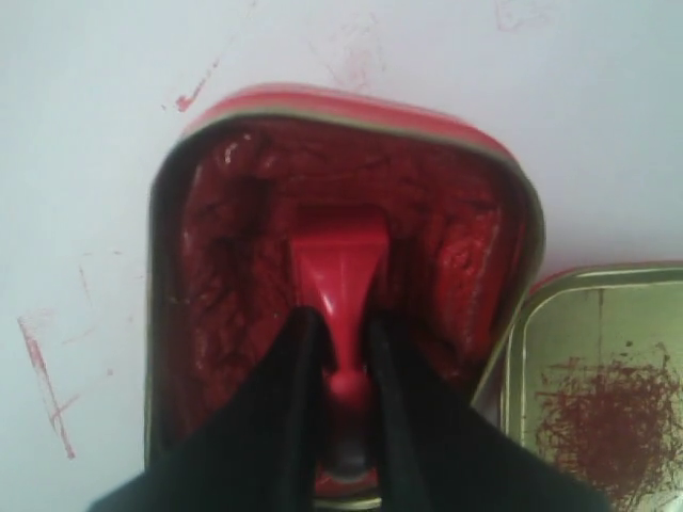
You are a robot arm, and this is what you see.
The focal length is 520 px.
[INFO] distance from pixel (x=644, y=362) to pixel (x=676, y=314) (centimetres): 2
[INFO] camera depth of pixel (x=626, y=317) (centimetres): 17
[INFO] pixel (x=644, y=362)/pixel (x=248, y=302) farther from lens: pixel (x=644, y=362)
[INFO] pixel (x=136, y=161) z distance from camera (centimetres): 16
